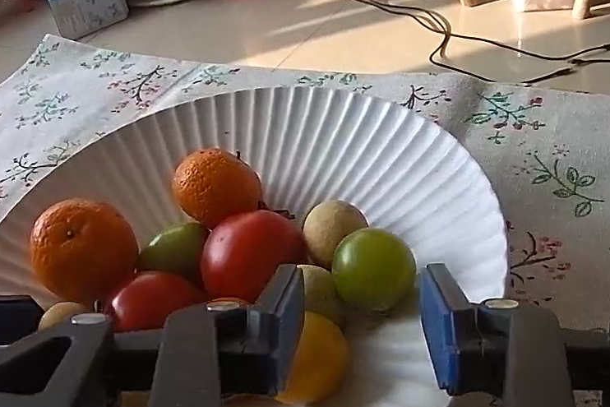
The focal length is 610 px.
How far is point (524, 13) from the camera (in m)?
1.112
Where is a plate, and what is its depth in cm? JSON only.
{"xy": [301, 129], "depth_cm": 27.1}
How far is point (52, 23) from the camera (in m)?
1.515
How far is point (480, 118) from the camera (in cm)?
30.4
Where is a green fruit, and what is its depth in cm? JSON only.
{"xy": [375, 269], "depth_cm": 18.9}
